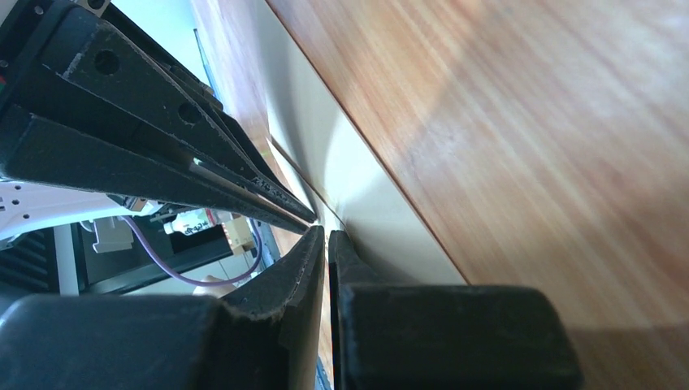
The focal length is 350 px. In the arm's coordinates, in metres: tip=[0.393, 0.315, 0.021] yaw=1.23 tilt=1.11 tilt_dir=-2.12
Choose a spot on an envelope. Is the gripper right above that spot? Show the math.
Envelope: pixel (365, 191)
Where the gripper would land: (343, 229)
Error right in the picture ≈ 0.021 m
Error up in the picture ≈ 0.037 m
Picture right, in the arm's axes = (cos(yaw), sin(yaw)) = (cos(1.23), sin(1.23)) = (0.334, 0.942)
Picture up, in the arm's axes = (-sin(yaw), cos(yaw)) = (-0.942, 0.334)
Move = error right * picture right + error up * picture up = 0.021 * (0.334, 0.942) + 0.037 * (-0.942, 0.334) = (-0.028, 0.032) m
Target = tip + move = (0.393, 0.315) + (-0.028, 0.032) = (0.365, 0.347) m
Length of the move = sqrt((-0.028)^2 + 0.032^2) = 0.043 m
Lined up (within 0.02 m)? 0.043 >= 0.02, so no
